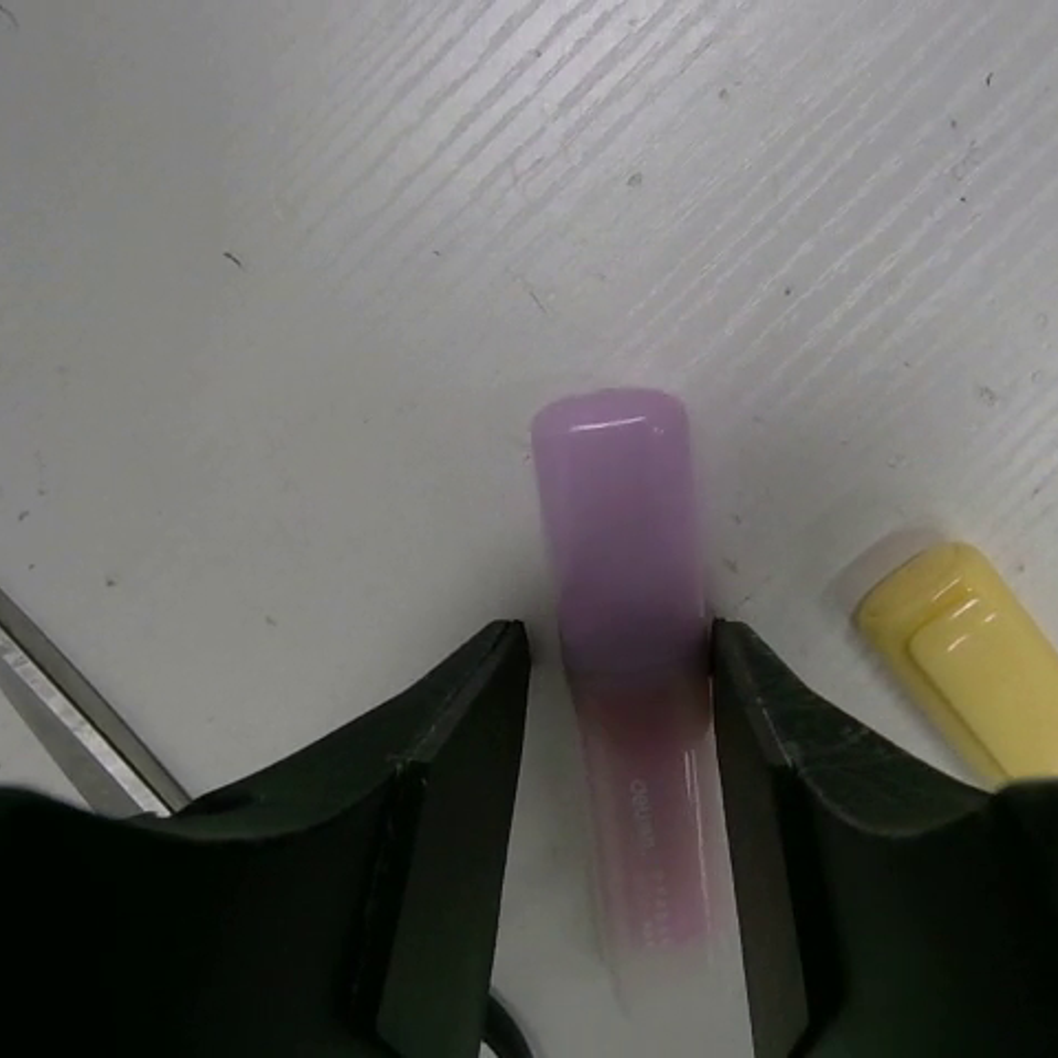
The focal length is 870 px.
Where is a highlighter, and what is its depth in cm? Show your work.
Position in the image: (957, 638)
Edge pixels: (939, 728), (1050, 645)
Size in the image = sqrt((1050 - 939)^2 + (728 - 645)^2) = 139 px
Real size ≈ 2.2 cm
Distance = focal length * real size / size in the image = 870 * 2.2 / 139 = 13.8 cm
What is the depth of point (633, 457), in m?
0.136
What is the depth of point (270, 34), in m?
0.122
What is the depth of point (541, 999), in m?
0.171
